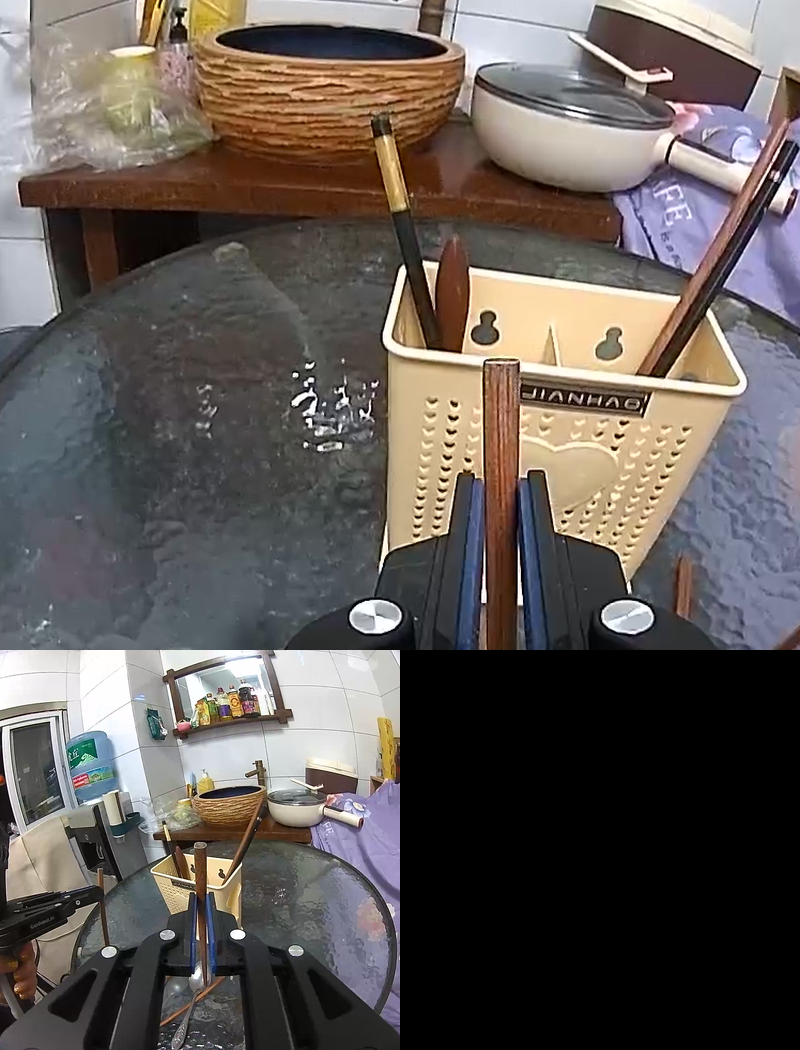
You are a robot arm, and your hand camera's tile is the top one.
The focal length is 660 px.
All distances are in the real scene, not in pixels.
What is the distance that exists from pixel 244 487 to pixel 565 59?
40.82 inches

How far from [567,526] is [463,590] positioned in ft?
0.692

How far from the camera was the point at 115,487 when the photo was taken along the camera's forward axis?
36.3 cm

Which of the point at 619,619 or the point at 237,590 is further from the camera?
the point at 237,590

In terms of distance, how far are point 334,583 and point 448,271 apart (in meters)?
0.173

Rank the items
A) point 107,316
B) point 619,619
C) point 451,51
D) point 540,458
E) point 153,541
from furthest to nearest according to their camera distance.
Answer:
point 451,51, point 107,316, point 153,541, point 540,458, point 619,619

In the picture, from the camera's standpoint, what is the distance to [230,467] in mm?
391

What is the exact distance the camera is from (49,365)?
1.487 feet

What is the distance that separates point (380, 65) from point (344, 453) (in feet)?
1.663

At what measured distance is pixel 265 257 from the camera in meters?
0.624

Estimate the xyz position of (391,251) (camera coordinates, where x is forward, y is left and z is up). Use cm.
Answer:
(65.4, 0.9, 7.3)

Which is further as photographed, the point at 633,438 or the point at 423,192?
the point at 423,192

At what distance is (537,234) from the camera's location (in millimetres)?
727

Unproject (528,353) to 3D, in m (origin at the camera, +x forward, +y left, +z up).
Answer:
(0.307, -0.060, -0.014)

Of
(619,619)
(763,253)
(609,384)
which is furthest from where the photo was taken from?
(763,253)

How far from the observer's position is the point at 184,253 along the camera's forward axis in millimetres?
614

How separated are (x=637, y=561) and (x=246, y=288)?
0.402 m

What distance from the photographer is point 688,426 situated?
242mm

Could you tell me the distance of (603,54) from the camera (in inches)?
32.17

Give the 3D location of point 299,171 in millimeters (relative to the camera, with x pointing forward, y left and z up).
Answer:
(808, 131, 191)

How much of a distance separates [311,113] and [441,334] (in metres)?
0.546

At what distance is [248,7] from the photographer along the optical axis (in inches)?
41.85

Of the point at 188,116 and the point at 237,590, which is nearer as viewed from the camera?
the point at 237,590
